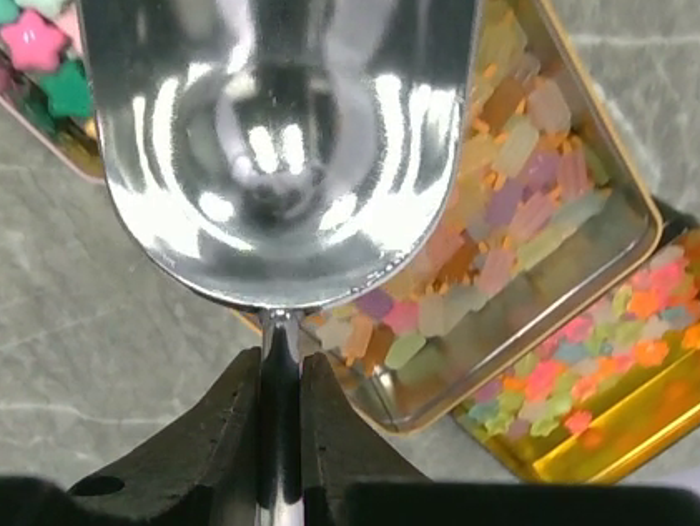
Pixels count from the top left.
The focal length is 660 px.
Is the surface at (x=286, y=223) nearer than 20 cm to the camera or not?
yes
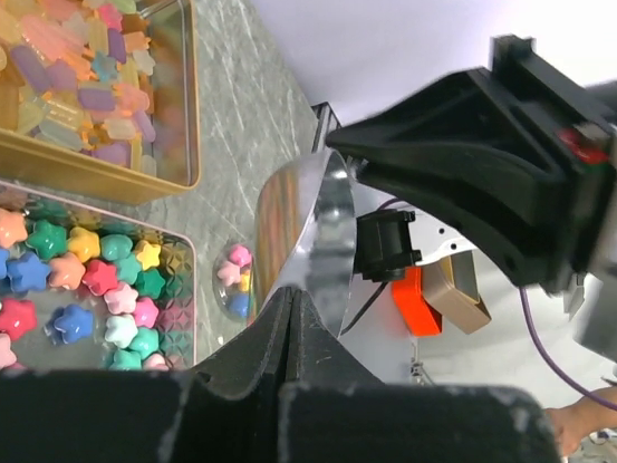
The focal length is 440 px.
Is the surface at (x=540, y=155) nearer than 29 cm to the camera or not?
yes
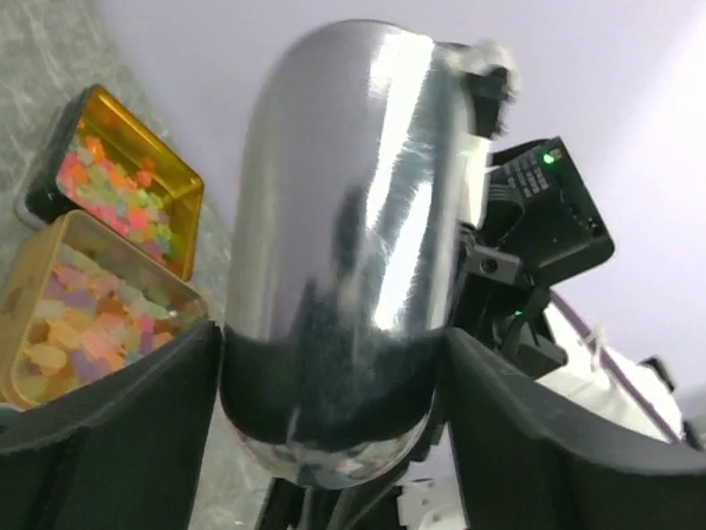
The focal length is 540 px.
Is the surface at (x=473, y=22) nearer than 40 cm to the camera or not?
no
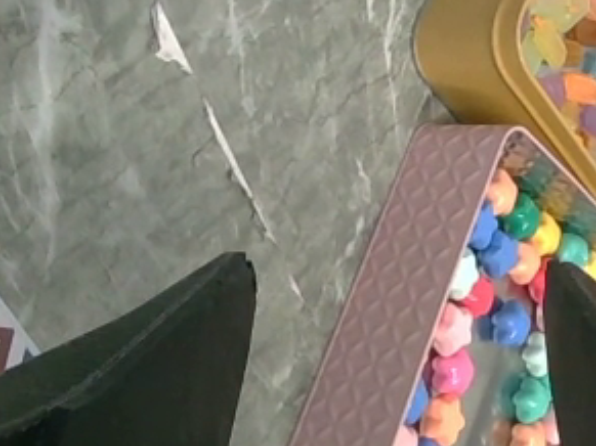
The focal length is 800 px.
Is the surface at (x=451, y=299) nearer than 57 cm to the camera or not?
yes
